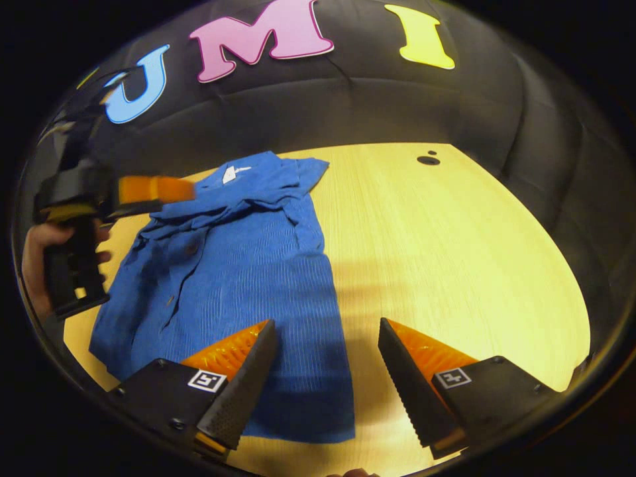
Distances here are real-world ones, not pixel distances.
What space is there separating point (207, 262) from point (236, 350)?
196 mm

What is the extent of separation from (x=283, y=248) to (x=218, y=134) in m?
0.498

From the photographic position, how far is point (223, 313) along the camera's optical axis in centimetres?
19.1

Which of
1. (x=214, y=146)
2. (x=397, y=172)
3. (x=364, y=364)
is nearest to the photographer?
(x=364, y=364)

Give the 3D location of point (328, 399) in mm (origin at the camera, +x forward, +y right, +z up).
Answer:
(122, 7, -145)

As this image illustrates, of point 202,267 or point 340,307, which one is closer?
point 340,307

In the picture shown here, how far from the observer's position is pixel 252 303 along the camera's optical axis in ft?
0.648

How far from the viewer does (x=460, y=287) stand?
0.189 m

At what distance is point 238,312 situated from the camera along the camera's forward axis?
0.626 ft

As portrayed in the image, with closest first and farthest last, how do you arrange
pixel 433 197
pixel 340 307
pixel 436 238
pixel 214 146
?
1. pixel 340 307
2. pixel 436 238
3. pixel 433 197
4. pixel 214 146

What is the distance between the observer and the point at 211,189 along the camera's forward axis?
459mm

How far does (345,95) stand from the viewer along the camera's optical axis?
414 mm

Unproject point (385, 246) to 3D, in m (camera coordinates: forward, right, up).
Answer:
(0.252, 0.083, -0.010)

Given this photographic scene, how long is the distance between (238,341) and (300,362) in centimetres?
6.9

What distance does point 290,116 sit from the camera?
0.469m

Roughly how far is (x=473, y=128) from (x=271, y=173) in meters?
0.619

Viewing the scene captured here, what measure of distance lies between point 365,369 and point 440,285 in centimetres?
12.6

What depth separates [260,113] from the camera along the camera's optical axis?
0.457m

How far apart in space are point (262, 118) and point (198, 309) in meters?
0.530

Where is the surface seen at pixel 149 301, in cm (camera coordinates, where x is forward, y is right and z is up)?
(21.3, -23.6, -9.7)

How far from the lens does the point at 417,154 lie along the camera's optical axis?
455mm

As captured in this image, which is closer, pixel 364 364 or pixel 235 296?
pixel 364 364

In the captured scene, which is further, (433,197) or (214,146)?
(214,146)
